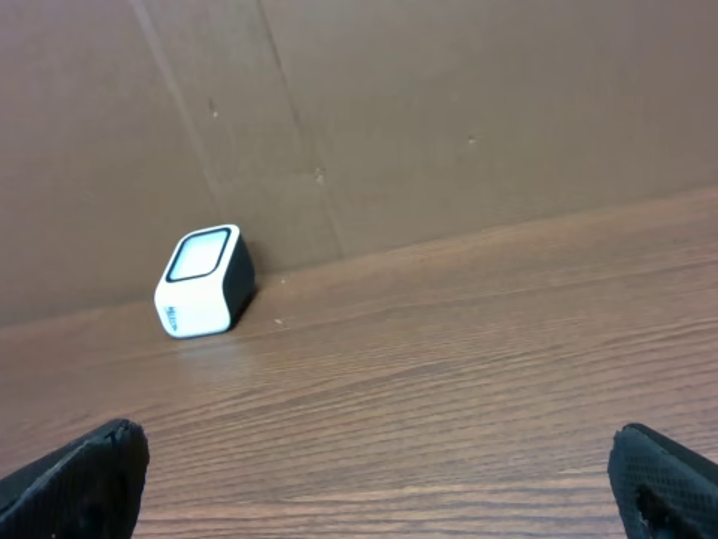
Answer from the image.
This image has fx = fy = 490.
Is the spot at pixel column 290, row 116 less than 40 in out from the lens?
Yep.
Work out how far the brown cardboard wall at column 507, row 104 is from the camera's viewpoint. Tell me briefly.
21.3 in, roughly.
camera to the spot at pixel column 344, row 148 distance pls
Tell me briefly.
23.4 in.
Checking: how far is the spot at pixel column 346, row 400 from my camera right now? Tell me briefly.
Close to 15.6 in.
distance from camera to the spot at pixel column 138, row 361? Tell me briefly.
Somewhere near 22.1 in.
what is distance of the spot at pixel column 661, row 166 to the camera
Tell me briefly.
Maybe 21.3 in.
From this vantage point, how far off is the spot at pixel column 39, row 111? Tell me briefly.
Depth: 25.4 in.
How far is the spot at pixel column 415, row 169 from me, looking through this camera? Answer in a sentence.
That's 23.3 in.
